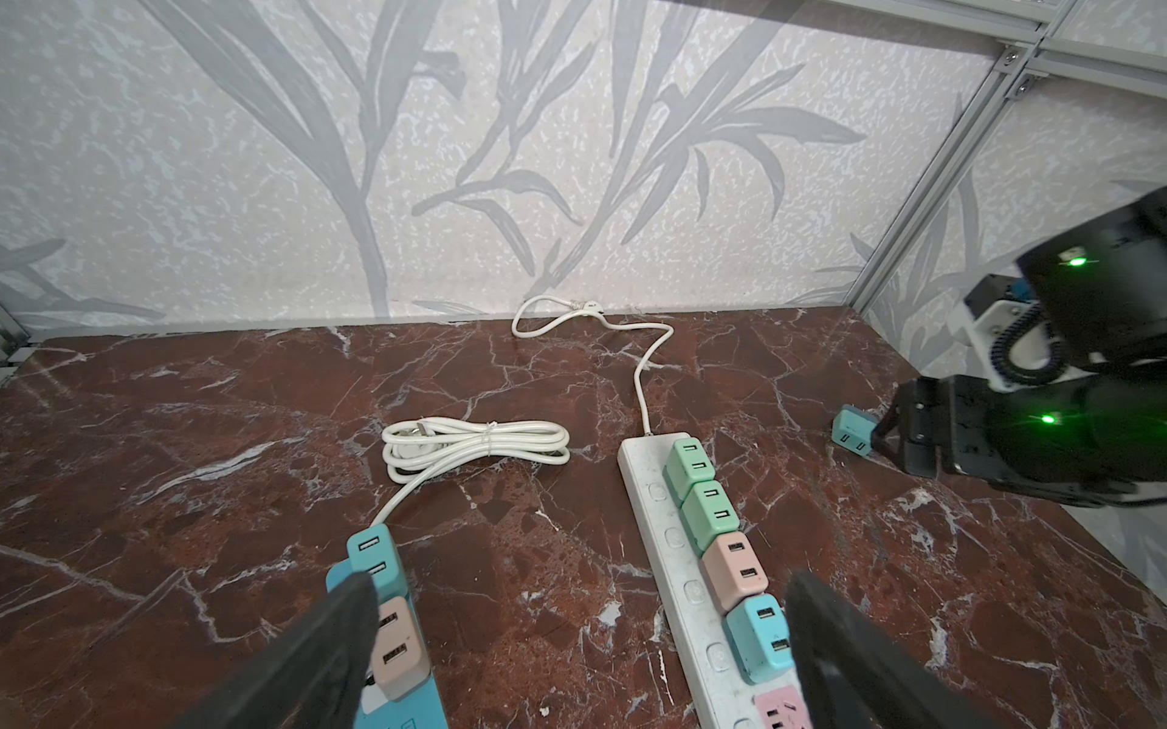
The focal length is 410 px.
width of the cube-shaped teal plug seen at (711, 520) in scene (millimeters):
45
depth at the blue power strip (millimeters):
257
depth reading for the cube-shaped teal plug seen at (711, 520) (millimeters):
322
